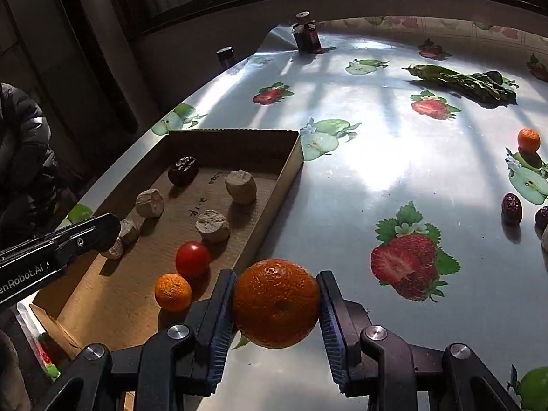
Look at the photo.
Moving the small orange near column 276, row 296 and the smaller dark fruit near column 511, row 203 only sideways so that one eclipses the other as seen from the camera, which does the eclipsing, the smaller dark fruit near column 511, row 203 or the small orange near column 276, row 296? The small orange.
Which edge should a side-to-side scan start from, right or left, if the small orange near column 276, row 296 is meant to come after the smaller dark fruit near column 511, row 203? Right.
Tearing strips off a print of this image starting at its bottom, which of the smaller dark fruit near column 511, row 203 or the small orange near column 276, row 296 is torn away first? The small orange.
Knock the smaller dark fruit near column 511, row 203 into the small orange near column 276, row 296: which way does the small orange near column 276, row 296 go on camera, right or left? Left.
